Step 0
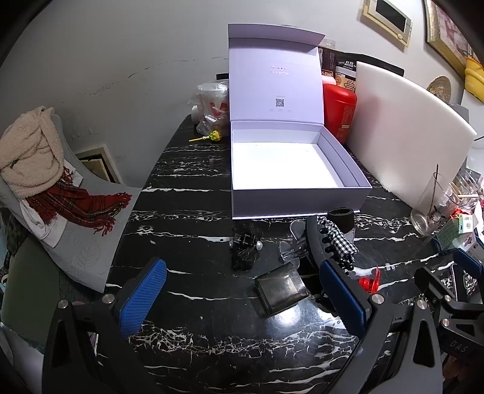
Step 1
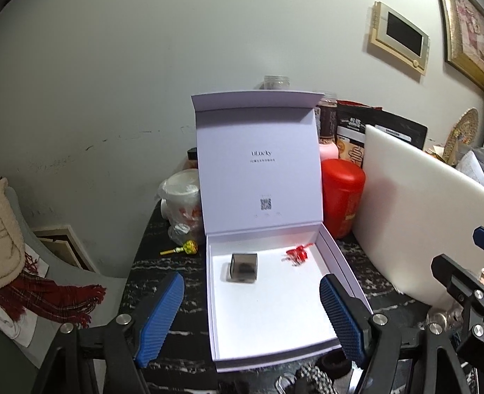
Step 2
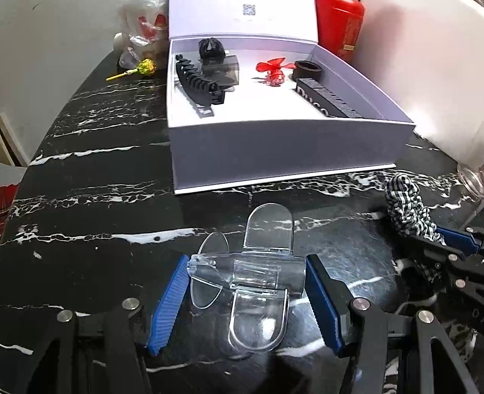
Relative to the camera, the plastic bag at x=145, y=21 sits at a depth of 25 centimetres.
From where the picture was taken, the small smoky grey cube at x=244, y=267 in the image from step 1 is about 34 centimetres away.
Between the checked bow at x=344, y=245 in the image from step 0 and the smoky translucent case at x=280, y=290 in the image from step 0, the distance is 9 centimetres.
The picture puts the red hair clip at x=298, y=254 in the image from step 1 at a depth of 38 centimetres.
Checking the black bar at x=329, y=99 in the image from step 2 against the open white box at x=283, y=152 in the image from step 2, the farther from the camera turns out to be the black bar.
